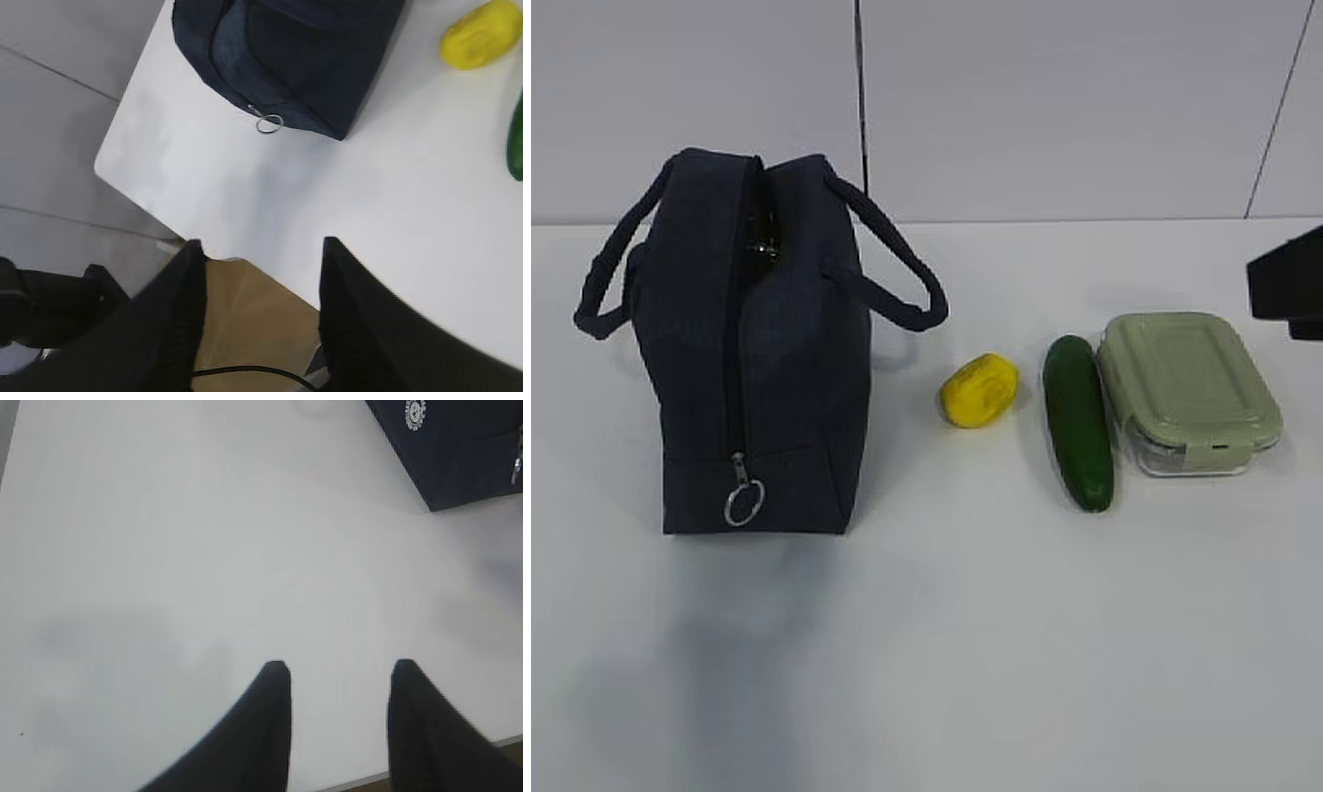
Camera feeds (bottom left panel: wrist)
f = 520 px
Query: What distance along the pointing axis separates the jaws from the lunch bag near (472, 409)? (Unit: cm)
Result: 29.7 cm
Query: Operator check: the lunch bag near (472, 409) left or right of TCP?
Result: right
